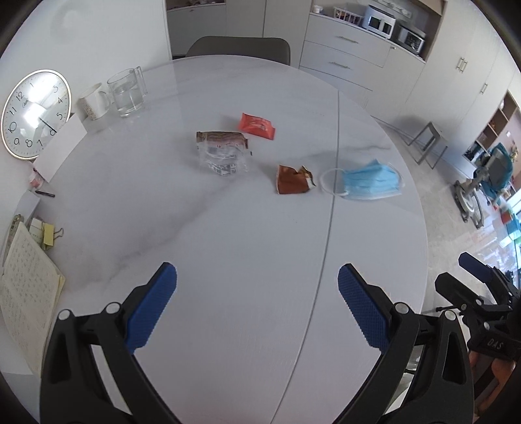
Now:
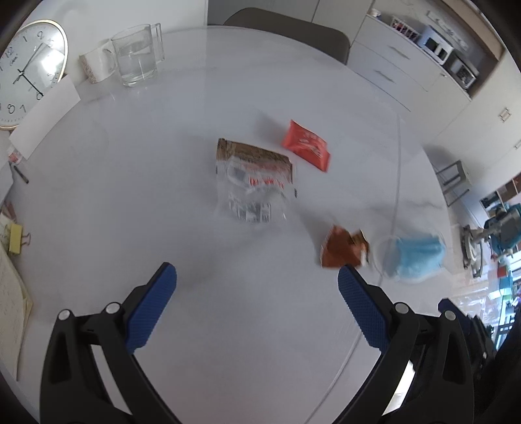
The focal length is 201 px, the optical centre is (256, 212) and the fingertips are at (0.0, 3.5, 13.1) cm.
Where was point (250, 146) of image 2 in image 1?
[217, 132]
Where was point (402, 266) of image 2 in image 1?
[348, 186]
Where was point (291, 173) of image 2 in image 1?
[246, 143]
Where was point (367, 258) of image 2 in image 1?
[313, 182]
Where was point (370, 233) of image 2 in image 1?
[316, 169]
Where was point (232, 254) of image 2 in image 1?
[215, 195]
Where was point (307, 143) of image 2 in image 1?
[255, 123]
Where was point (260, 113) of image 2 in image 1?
[221, 114]
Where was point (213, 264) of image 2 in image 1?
[203, 203]
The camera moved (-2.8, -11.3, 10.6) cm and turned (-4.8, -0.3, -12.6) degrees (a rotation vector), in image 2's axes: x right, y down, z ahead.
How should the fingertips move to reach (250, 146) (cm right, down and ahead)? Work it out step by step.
Match in image 1: (217, 132)
Lens distortion: too large to triangulate
Depth by eye ≈ 22.5 cm
Right of the camera ≈ -0.7 cm
Down from the camera ≈ -7.6 cm
From the fingertips = (right, down, depth) − fingertips = (-0.7, -7.6, 22.5) − (0.0, 3.5, 13.1) = (-0.7, -11.1, 9.4) cm
Between the fingers? no
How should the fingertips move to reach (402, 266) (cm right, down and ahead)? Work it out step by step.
Match in image 1: (348, 186)
Lens distortion: too large to triangulate
Depth by eye ≈ 21.9 cm
Right of the camera ≈ 20.3 cm
Down from the camera ≈ 7.6 cm
From the fingertips = (right, down, depth) − fingertips = (20.3, 7.6, 21.9) − (0.0, 3.5, 13.1) = (20.3, 4.1, 8.8) cm
Between the fingers? no
